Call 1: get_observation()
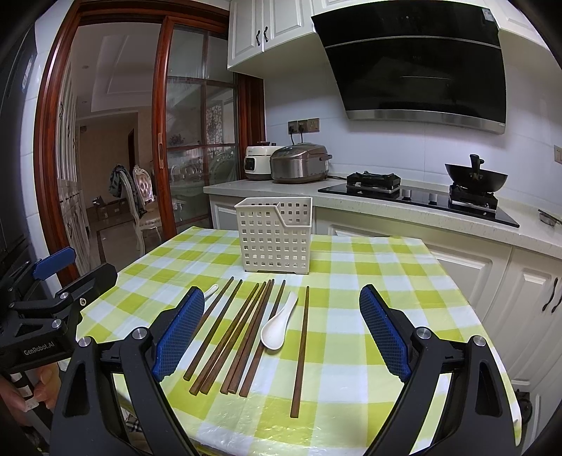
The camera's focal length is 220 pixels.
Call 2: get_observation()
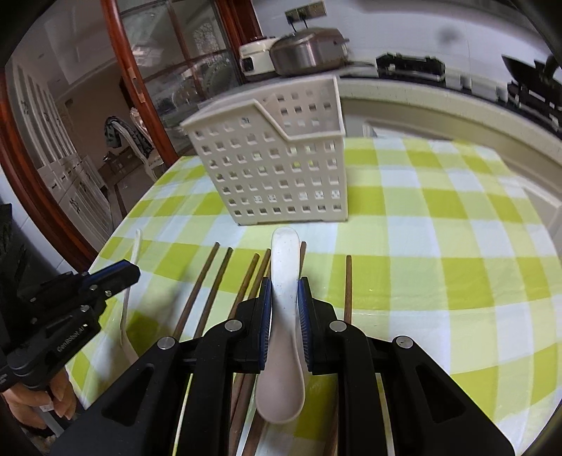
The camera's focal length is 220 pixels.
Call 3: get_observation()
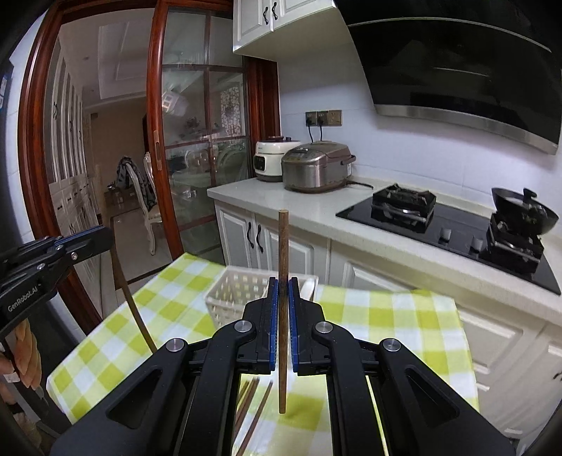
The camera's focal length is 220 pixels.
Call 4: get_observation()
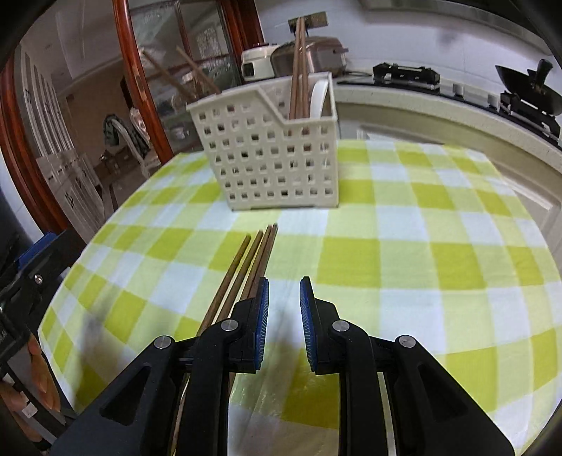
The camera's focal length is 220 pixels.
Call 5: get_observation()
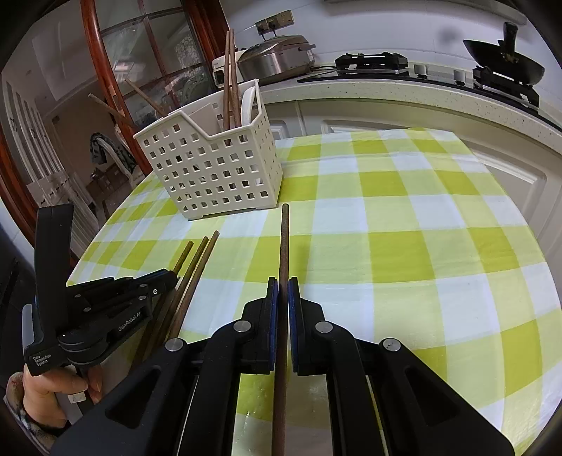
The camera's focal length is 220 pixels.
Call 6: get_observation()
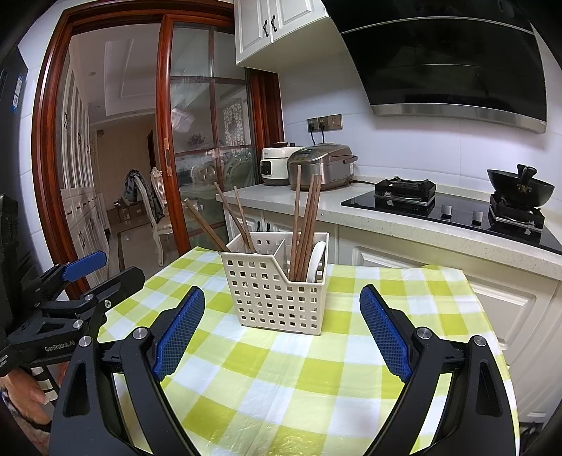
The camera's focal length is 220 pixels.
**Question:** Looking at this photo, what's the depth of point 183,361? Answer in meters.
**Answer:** 0.270 metres

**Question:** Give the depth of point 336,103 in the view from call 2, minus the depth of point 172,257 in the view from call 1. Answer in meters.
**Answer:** -0.341 metres

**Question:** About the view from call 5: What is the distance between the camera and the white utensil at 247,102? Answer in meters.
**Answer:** 0.217 metres

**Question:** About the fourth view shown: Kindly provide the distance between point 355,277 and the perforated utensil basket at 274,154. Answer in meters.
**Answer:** 0.142 metres

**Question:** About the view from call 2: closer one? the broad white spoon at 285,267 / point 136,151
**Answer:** the broad white spoon at 285,267

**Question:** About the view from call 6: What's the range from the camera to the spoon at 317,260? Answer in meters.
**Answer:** 0.319 metres

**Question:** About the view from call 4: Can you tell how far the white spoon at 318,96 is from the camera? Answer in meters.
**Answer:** 0.205 metres

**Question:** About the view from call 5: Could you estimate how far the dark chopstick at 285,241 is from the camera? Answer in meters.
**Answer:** 0.164 metres

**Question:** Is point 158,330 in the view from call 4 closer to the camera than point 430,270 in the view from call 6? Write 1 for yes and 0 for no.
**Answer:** 1

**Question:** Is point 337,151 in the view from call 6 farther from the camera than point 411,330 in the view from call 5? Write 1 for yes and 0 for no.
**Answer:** 1

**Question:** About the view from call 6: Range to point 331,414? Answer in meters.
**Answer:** 0.184 metres

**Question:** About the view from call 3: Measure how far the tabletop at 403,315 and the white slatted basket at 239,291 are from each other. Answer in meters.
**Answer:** 0.345 metres

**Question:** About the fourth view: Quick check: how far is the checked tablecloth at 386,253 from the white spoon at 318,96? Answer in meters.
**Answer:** 0.180 metres

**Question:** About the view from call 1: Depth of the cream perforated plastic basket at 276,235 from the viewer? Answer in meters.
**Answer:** 0.419 metres

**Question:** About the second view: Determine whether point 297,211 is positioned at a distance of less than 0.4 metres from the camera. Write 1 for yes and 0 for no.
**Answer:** 1

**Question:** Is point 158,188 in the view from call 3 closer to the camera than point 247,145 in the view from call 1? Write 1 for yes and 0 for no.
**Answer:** 1

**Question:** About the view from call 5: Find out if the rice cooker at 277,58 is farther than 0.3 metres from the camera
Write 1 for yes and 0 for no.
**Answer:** 1

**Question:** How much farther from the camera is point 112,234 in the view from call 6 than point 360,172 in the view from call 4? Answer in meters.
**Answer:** 3.301 metres

